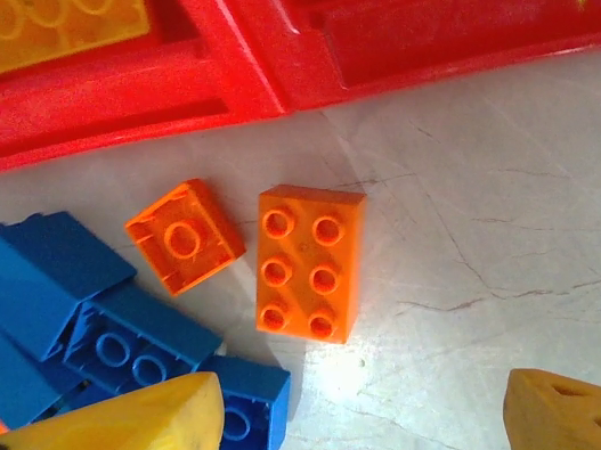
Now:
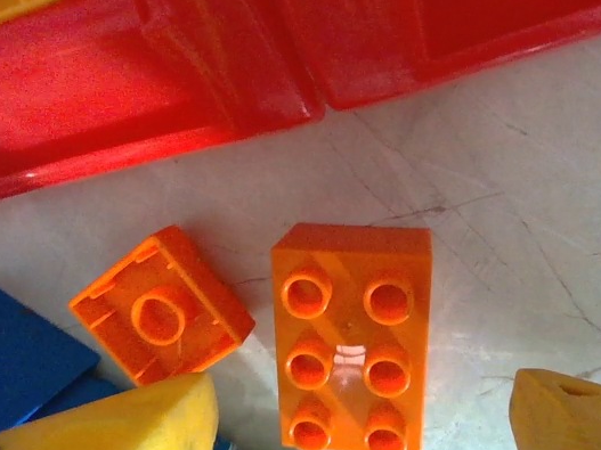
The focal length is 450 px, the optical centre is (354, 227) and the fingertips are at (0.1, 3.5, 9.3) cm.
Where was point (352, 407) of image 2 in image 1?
[301, 301]
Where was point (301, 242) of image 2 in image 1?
[278, 192]
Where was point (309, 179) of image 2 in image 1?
[289, 155]
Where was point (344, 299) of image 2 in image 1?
[302, 229]
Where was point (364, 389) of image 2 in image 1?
[309, 288]
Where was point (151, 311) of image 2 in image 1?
[178, 234]
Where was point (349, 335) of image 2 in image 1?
[303, 253]
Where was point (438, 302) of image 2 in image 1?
[369, 245]
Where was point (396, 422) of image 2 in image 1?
[328, 312]
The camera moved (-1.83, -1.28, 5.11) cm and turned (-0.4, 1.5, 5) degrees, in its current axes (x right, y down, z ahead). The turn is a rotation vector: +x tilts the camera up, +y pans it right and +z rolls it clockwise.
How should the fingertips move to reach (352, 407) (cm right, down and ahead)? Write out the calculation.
In image 1: (301, 301)
Lens distortion: small
Corrected for the turn = (301, 301) rotated by (0.4, -1.5, -5) degrees = (296, 303)
Parallax in y = 303 − 407 = -104 px
Pixels from centre = 303 − 227 = 76 px
Depth = (focal length × move down − pixels from centre × move ahead) ÷ parallax = (450 × (-1.28) − 76 × 5.11) ÷ (-104) = (-576 − 388.36) ÷ (-104) = -964.36 ÷ (-104) = 9.3 cm
Right of the camera = (x − centre x) × depth ÷ focal length = (352 − 354) × 9.3 ÷ 450 = 0.0 cm
Down from the camera = (y − centre y) × depth ÷ focal length = (407 − 227) × 9.3 ÷ 450 = 3.7 cm
Offset = (right, down, depth) − fingertips = (0.0, 3.7, 9.3) − (0.1, 3.5, 9.3) = (-0.1, 0.2, 0.0) cm
Between the fingers? yes
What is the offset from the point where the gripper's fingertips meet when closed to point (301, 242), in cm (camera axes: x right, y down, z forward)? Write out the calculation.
In image 1: (278, 192)
Lens distortion: small
Corrected for the turn = (278, 192) rotated by (0.4, -1.5, -5) degrees = (263, 196)
Parallax in y = 196 − 242 = -46 px
Pixels from centre = 196 − 227 = -31 px
Depth = (focal length × move down − pixels from centre × move ahead) ÷ parallax = (450 × (-1.28) − (-31) × 5.11) ÷ (-46) = (-576 − (-158.41)) ÷ (-46) = -417.59 ÷ (-46) = 9.1 cm
Right of the camera = (x − centre x) × depth ÷ focal length = (301 − 354) × 9.1 ÷ 450 = -1.1 cm
Down from the camera = (y − centre y) × depth ÷ focal length = (242 − 227) × 9.1 ÷ 450 = 0.3 cm
Offset = (right, down, depth) − fingertips = (-1.1, 0.3, 9.1) − (0.1, 3.5, 9.3) = (-1.2, -3.2, -0.2) cm
Between the fingers? no
